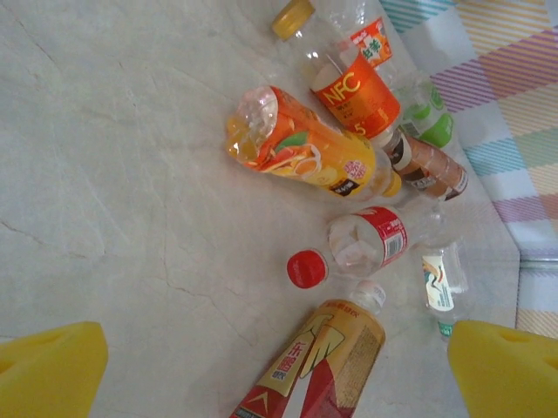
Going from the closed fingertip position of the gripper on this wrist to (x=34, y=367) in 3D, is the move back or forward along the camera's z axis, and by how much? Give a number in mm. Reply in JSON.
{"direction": "back", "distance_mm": 26}

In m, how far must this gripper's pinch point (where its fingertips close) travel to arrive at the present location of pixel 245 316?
0.194

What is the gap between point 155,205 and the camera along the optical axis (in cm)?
23.7

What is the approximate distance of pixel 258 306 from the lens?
28.7cm

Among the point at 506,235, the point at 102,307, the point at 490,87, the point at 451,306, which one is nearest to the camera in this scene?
the point at 102,307

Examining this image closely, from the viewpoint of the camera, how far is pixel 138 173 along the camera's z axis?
0.231m

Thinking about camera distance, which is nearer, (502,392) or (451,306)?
(502,392)

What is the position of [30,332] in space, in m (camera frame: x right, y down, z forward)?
(-0.132, 0.066, 0.184)

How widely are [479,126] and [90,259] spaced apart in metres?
0.639

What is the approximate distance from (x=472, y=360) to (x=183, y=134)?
0.751 feet

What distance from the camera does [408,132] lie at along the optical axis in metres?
0.456

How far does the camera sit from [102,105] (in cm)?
22.0

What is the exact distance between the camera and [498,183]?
69.0 centimetres

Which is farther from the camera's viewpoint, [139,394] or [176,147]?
[176,147]

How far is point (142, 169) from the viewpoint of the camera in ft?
0.765

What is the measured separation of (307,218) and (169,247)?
145mm

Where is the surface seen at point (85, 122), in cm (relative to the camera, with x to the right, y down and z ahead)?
(-11.8, -5.5, 21.2)

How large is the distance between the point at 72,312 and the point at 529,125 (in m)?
0.683

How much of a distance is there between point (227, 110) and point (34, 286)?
0.185 metres

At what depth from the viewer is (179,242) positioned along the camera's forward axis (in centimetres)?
24.6

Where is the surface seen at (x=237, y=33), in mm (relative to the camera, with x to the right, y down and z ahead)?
(-32, -156, 301)

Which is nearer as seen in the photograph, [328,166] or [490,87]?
[328,166]

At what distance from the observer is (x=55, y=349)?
74 millimetres

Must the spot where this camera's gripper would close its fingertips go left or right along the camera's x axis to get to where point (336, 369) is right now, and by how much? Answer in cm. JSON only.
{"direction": "right", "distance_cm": 4.5}

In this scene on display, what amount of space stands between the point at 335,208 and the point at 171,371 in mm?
222

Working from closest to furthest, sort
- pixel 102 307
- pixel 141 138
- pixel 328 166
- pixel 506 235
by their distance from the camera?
pixel 102 307 < pixel 141 138 < pixel 328 166 < pixel 506 235

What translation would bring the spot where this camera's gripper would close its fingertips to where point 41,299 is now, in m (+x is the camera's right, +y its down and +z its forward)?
(-0.130, 0.014, 0.095)
